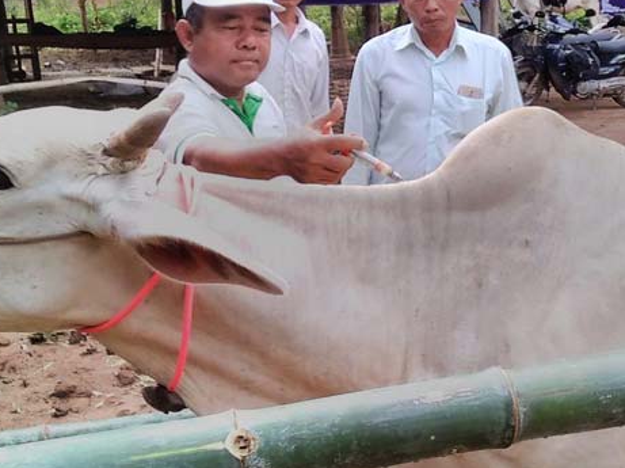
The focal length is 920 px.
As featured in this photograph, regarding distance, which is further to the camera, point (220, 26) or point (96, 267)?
point (220, 26)

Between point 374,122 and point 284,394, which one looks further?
point 374,122

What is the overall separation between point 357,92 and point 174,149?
4.40 feet

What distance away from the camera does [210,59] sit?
101 inches

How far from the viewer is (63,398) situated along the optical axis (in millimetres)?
4265

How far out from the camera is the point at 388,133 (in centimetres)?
348

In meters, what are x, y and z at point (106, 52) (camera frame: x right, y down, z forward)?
(-4.23, -3.73, 18.96)

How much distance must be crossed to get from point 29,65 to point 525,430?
16.6 m

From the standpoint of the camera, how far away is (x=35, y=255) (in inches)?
72.5

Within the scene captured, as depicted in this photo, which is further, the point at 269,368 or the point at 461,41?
the point at 461,41

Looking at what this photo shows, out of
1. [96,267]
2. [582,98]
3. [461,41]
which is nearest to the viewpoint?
[96,267]

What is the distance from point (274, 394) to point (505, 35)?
421 inches

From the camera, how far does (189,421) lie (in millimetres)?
1218

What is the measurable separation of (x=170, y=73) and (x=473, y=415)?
45.1 feet

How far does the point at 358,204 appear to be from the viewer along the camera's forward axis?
2144 millimetres

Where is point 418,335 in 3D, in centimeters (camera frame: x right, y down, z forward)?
(24, 23, 209)

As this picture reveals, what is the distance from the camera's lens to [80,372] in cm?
454

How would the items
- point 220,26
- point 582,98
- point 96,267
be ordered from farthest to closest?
point 582,98 → point 220,26 → point 96,267

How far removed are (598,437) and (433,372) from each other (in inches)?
14.9

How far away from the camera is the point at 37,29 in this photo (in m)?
13.0

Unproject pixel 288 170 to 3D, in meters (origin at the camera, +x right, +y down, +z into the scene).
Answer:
(-0.06, -0.15, 2.18)

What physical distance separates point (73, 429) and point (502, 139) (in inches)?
47.0

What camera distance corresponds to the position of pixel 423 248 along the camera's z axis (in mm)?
2132
